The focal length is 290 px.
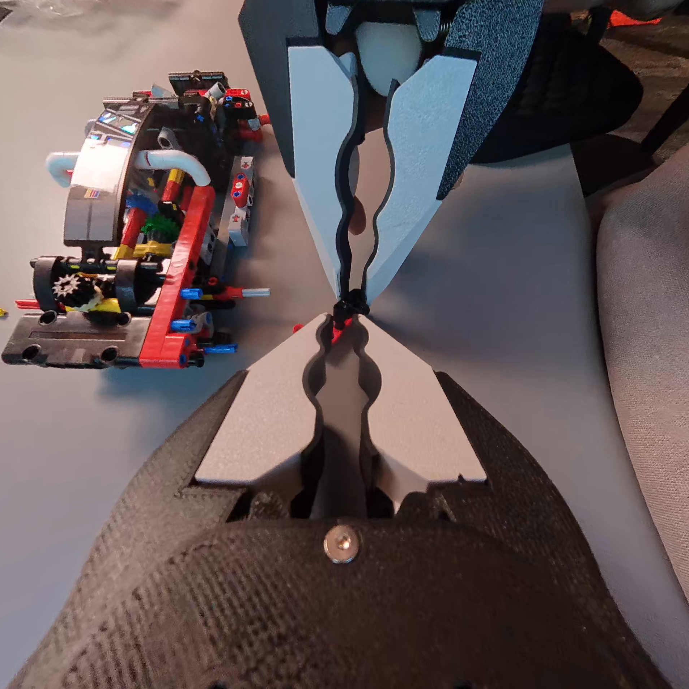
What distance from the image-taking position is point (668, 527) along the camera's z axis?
123 mm

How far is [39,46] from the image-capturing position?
0.30 metres

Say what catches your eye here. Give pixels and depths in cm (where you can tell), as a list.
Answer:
- grey upholstered seat (643, 335): 14.2 cm
- small red angled beam (339, 331)
- black connector (350, 303): 15.8 cm
- part-built lego vehicle (147, 241): 17.8 cm

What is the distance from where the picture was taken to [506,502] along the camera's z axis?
0.06 metres

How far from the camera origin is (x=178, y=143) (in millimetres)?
187

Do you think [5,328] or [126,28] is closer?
[5,328]

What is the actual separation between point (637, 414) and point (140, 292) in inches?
9.28

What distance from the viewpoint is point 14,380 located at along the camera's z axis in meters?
0.16

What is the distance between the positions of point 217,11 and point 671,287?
0.49 m

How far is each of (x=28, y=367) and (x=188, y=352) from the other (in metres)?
0.12

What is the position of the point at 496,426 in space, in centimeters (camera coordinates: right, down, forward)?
(4.0, 2.2, 7.7)

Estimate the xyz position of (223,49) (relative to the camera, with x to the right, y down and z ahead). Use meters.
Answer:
(-0.121, -0.295, 0.293)

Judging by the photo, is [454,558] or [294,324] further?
[294,324]

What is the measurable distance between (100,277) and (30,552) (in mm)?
129

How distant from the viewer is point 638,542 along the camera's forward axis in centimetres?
12.8

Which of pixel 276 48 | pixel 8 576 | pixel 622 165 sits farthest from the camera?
pixel 622 165

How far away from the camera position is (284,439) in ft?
0.24

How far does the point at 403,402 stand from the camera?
0.08 meters
